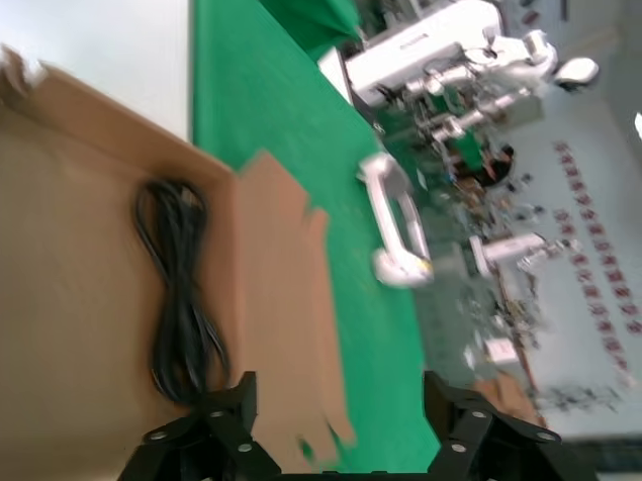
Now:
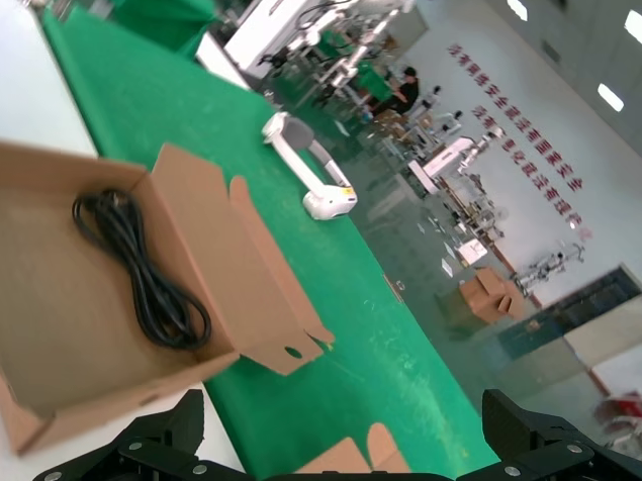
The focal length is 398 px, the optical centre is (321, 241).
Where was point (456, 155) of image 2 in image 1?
[521, 248]
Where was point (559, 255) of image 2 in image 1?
[588, 391]
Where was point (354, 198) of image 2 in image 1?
[428, 275]
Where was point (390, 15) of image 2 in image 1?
[519, 92]
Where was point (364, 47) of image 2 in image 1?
[479, 114]
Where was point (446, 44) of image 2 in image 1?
[553, 139]
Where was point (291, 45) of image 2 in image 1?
[410, 85]
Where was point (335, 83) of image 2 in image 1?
[435, 136]
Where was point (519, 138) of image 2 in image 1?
[591, 257]
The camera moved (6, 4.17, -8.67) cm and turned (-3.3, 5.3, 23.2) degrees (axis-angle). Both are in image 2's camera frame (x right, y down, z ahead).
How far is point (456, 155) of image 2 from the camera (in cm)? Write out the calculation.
Match in image 1: (521, 248)
Lens distortion: small
With the camera's turn undone = (521, 248) rotated by (3.3, -5.3, -23.2) degrees = (462, 156)
Parallax in x = 462 - 456 = 6 px, too small to triangulate
Estimated depth ≈ 561.2 cm
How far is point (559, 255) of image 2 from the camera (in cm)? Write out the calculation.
Match in image 1: (588, 391)
Lens distortion: small
With the camera's turn undone = (588, 391) rotated by (3.3, -5.3, -23.2) degrees = (565, 257)
Parallax in x = 565 - 559 = 6 px, too small to triangulate
Estimated depth ≈ 554.1 cm
